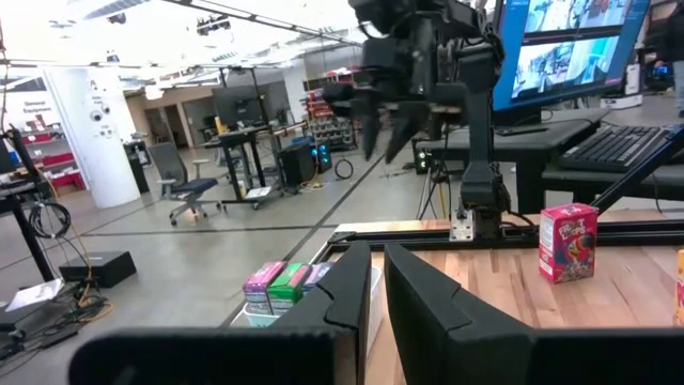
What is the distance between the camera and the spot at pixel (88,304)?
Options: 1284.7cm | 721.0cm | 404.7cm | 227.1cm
227.1cm
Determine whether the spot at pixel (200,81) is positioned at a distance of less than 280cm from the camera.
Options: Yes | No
No
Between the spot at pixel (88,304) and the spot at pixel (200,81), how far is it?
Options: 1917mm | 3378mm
3378mm
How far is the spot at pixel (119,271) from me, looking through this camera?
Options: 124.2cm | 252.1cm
252.1cm
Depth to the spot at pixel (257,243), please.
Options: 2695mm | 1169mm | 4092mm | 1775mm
2695mm
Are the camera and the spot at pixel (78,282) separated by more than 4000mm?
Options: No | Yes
No
